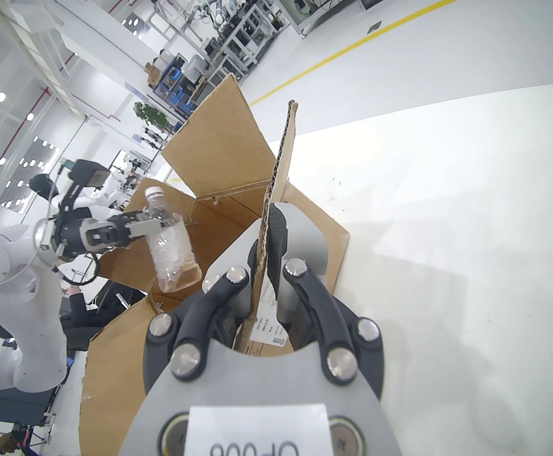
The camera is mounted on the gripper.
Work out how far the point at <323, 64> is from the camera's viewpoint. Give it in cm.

Around 208.9 centimetres.

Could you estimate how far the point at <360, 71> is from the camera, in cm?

Around 157.1 centimetres.

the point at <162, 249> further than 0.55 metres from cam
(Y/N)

N.

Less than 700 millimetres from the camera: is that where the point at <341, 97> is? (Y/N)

N.

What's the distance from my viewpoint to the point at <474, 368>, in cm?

Around 16.8 centimetres.

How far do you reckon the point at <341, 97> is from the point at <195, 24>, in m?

Around 5.529 metres.

